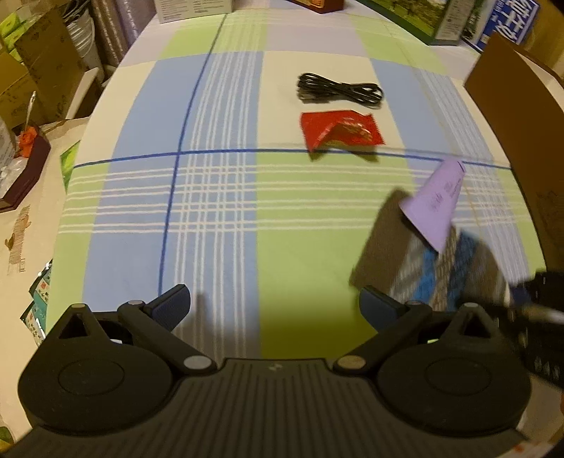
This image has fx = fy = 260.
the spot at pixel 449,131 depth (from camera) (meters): 0.247
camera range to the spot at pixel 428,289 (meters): 0.178
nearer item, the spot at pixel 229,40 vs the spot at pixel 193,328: spot at pixel 193,328
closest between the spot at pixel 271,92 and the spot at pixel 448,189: spot at pixel 448,189
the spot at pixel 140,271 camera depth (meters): 0.178
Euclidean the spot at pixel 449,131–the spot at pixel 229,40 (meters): 0.310
